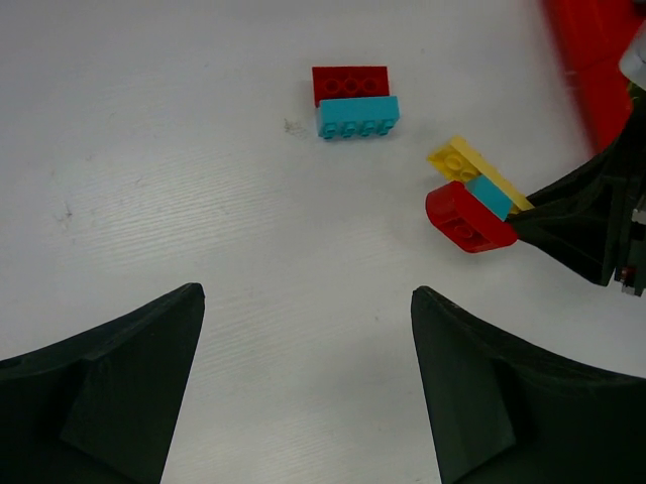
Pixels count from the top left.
- how far do I still have to push forward to be even with the cyan brick @ (357,116)
Report lengths in cm.
- That'd be 19.7 centimeters.
- Are the gripper and the red brick @ (349,81) aligned to within 3 centimeters?
- no
- Along the approach direction, how far is the red brick @ (349,81) past the fingertips, in cm?
- The red brick @ (349,81): 22.9 centimeters.
- Would lining up on the cyan brick @ (357,116) mean heading right?
- yes
